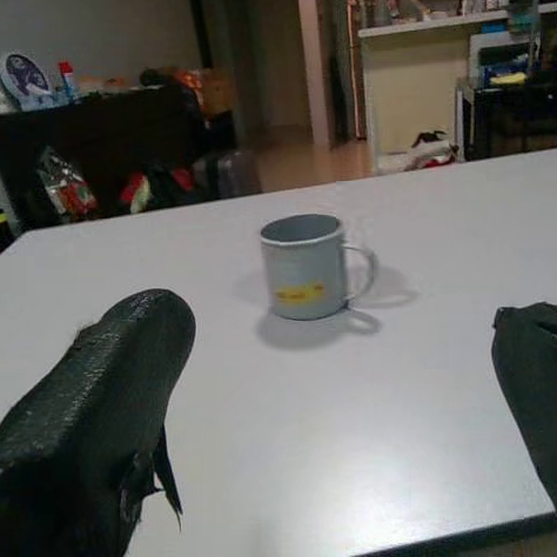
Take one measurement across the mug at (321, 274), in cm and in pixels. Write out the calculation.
True size ≈ 9.7 cm
Opposite edges: (312, 213), (328, 314)
Apparent size = √((328 − 312)² + (314 − 213)²) = 102 px
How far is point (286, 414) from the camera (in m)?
0.324
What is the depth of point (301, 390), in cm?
34.4
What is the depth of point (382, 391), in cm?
33.4
